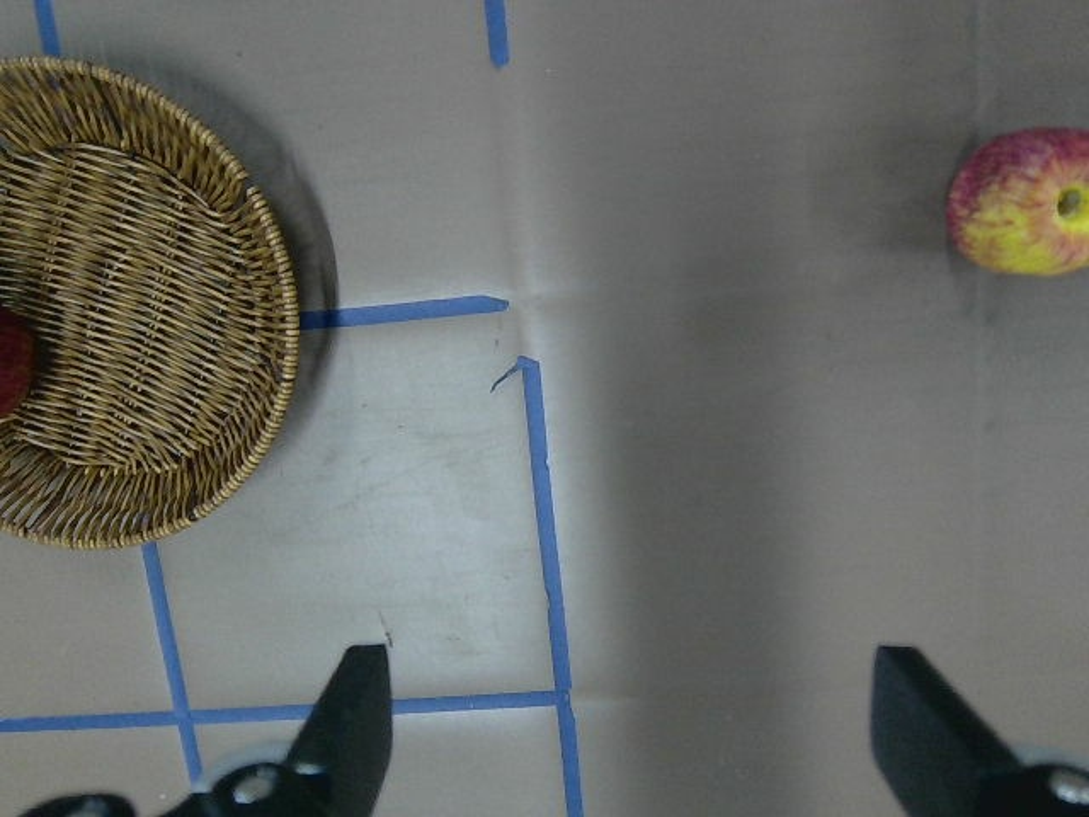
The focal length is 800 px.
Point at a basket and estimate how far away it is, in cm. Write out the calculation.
Pixel: (145, 264)
Endpoints: (149, 89), (149, 540)
Apparent size = 540 - 89 = 451 px
Physical size: about 22.5 cm
Distance from the camera = focal length * physical size / apparent size = 800 * 22.5 / 451 = 39.9 cm
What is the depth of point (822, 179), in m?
0.402
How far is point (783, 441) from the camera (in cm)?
43.1
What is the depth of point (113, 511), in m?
0.432
